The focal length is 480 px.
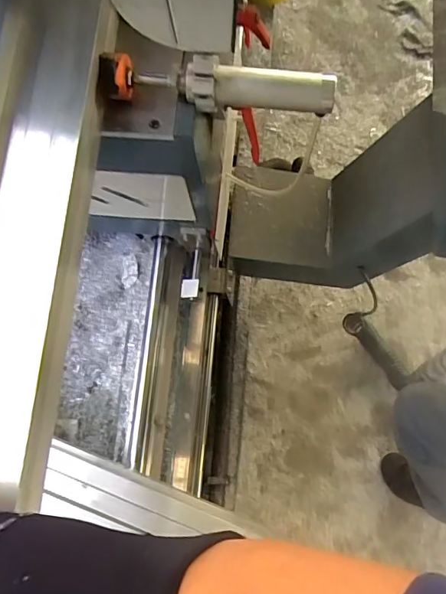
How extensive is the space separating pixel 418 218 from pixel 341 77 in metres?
1.040

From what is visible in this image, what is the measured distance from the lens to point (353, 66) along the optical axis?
1.609 meters

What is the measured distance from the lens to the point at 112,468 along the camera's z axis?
67.1cm

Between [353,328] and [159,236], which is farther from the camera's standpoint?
[353,328]

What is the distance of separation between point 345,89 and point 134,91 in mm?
1280

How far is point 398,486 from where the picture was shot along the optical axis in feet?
3.799

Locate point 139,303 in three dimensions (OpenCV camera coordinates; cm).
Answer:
(-14.0, 1.3, 82.4)

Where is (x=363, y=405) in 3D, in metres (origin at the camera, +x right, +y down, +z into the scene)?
(0.396, 0.306, 1.308)

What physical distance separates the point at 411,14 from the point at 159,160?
165.8 centimetres

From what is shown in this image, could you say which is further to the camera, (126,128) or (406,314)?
(406,314)

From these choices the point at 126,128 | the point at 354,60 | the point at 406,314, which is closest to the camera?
the point at 126,128

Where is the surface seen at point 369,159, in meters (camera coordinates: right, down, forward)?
(0.274, -0.253, 0.894)

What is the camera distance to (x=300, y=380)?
131.5 cm

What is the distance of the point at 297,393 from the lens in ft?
4.285

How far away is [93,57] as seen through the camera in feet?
1.662

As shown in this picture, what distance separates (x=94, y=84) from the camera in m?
0.514

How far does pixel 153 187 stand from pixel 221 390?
22.19 inches

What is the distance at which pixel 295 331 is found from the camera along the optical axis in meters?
1.351

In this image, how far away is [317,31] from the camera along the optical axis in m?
1.693

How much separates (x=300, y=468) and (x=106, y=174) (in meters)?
0.941

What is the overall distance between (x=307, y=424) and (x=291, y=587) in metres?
1.171

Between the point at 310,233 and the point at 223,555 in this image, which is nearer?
the point at 223,555

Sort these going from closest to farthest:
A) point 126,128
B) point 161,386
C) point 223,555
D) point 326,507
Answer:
point 223,555, point 126,128, point 161,386, point 326,507
